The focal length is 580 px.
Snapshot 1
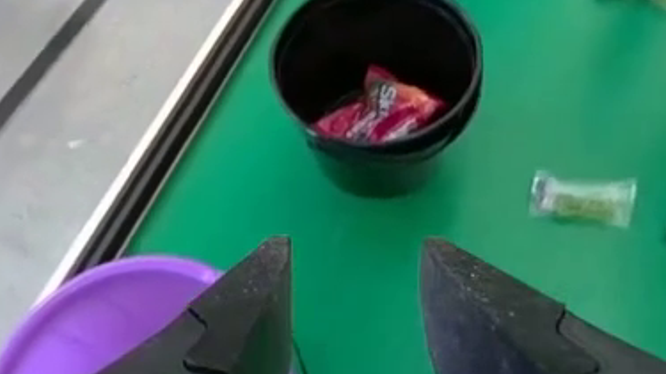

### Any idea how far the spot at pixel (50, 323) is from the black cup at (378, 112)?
about 28.3 cm

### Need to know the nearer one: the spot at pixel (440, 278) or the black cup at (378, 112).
the spot at pixel (440, 278)

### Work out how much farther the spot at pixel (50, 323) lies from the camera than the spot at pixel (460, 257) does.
about 22.2 cm

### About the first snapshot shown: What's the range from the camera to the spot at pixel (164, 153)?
about 49.8 cm

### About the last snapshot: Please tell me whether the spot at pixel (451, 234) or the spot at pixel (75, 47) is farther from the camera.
the spot at pixel (75, 47)

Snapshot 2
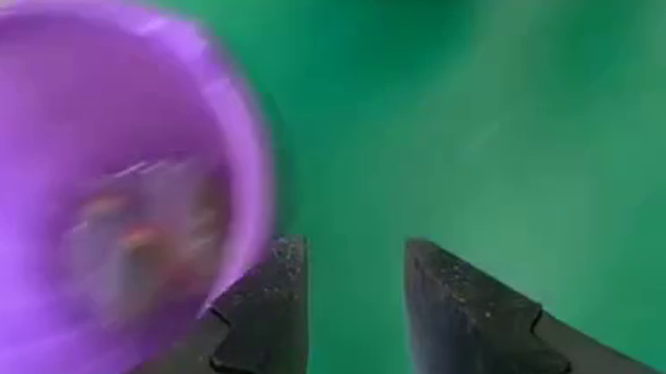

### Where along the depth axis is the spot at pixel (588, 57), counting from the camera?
about 34.9 cm

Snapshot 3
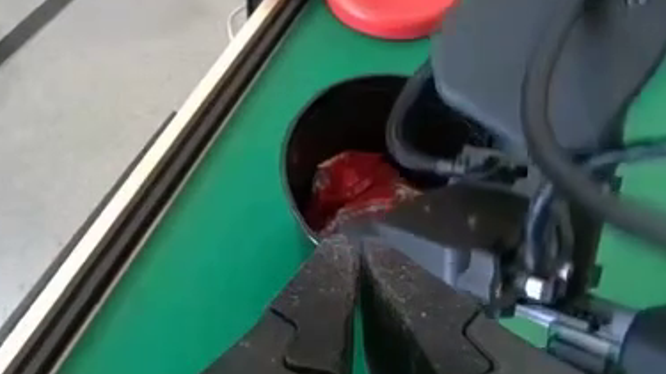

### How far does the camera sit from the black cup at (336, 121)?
about 42.0 cm

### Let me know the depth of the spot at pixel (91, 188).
about 140.6 cm

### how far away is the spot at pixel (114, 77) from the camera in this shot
about 160.0 cm

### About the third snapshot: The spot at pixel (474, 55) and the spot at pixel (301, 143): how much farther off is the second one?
about 22.6 cm

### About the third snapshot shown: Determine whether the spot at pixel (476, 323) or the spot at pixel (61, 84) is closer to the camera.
the spot at pixel (476, 323)

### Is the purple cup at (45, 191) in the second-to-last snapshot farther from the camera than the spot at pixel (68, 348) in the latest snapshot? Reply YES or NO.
NO

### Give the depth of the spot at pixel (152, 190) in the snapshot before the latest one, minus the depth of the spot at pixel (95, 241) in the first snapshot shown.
-14.8 cm

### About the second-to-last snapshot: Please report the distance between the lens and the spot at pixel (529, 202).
about 33.0 cm

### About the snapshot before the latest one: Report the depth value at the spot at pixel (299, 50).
about 35.4 cm

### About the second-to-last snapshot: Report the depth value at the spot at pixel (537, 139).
about 33.8 cm

